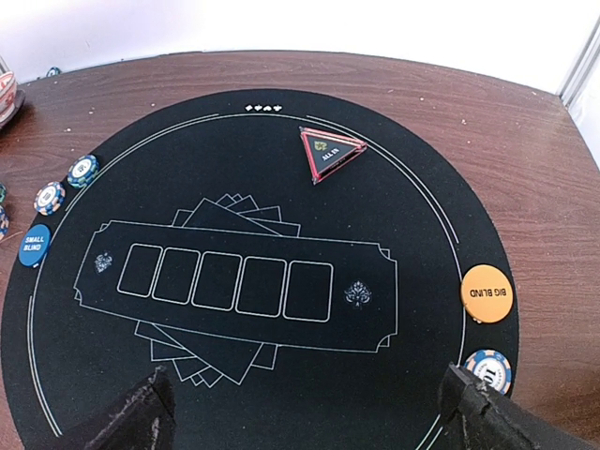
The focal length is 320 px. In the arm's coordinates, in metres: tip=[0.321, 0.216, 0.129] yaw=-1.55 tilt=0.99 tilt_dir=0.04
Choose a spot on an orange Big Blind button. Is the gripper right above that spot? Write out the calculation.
Orange Big Blind button: at (486, 290)
Where the gripper would land: (314, 399)
Offset right in the image: about 0.137 m
Offset up in the image: about 0.070 m
Image right, in the arm's axes = (cos(yaw), sin(yaw)) = (cos(-1.55), sin(-1.55)) = (0.021, -1.000)
Image up, in the arm's axes = (-sin(yaw), cos(yaw)) = (1.000, 0.021)
Move = offset right * image right + offset up * image up = 0.137 * (0.021, -1.000) + 0.070 * (1.000, 0.021) = (0.073, -0.136) m
Target = tip + move = (0.321, 0.216) + (0.073, -0.136) = (0.394, 0.080) m
Distance to move = sqrt(0.073^2 + (-0.136)^2) = 0.154 m
Lined up (within 0.02 m)? 0.154 >= 0.02, so no
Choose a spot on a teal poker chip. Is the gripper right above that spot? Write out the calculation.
Teal poker chip: at (490, 366)
Where the gripper would land: (314, 399)
Offset right in the image: about 0.128 m
Offset up in the image: about 0.010 m
Image right, in the arm's axes = (cos(yaw), sin(yaw)) = (cos(-1.55), sin(-1.55)) = (0.021, -1.000)
Image up, in the arm's axes = (-sin(yaw), cos(yaw)) = (1.000, 0.021)
Move = offset right * image right + offset up * image up = 0.128 * (0.021, -1.000) + 0.010 * (1.000, 0.021) = (0.013, -0.128) m
Target = tip + move = (0.321, 0.216) + (0.013, -0.128) = (0.334, 0.088) m
Distance to move = sqrt(0.013^2 + (-0.128)^2) = 0.129 m
Lined up (within 0.02 m)? 0.129 >= 0.02, so no
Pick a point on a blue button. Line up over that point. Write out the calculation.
Blue button: at (36, 241)
Where the gripper would land: (314, 399)
Offset right in the image: about -0.288 m
Offset up in the image: about 0.117 m
Image right, in the arm's axes = (cos(yaw), sin(yaw)) = (cos(-1.55), sin(-1.55)) = (0.021, -1.000)
Image up, in the arm's axes = (-sin(yaw), cos(yaw)) = (1.000, 0.021)
Move = offset right * image right + offset up * image up = -0.288 * (0.021, -1.000) + 0.117 * (1.000, 0.021) = (0.111, 0.290) m
Target = tip + move = (0.321, 0.216) + (0.111, 0.290) = (0.432, 0.506) m
Distance to move = sqrt(0.111^2 + 0.290^2) = 0.311 m
Lined up before the move (within 0.02 m)? 0.311 >= 0.02, so no
